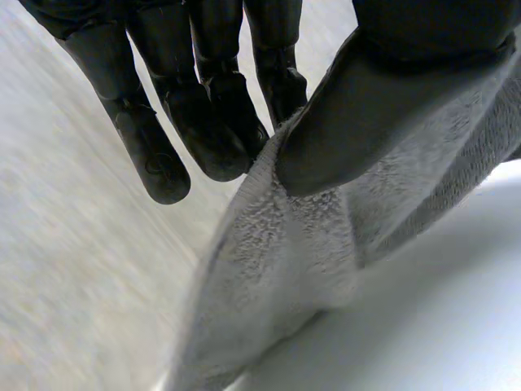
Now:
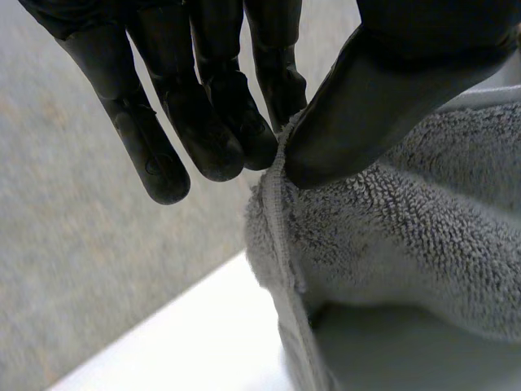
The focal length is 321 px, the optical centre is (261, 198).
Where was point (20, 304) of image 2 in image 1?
out of view
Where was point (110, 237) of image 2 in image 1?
[21, 366]
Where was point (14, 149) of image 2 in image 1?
out of view
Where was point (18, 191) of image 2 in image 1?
out of view
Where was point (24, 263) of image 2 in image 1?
out of view
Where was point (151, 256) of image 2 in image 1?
[83, 375]
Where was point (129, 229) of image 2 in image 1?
[49, 347]
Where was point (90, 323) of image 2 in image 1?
out of view
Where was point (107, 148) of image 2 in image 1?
[6, 250]
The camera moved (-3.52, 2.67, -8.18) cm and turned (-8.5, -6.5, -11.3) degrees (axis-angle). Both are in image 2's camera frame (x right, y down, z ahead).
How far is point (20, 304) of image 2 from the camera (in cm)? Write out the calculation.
Same point in image 1: out of view, so can't triangulate
Estimated depth ≈ 52.5 cm
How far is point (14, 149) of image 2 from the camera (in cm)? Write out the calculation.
Same point in image 1: out of view, so can't triangulate
Estimated depth ≈ 52.3 cm
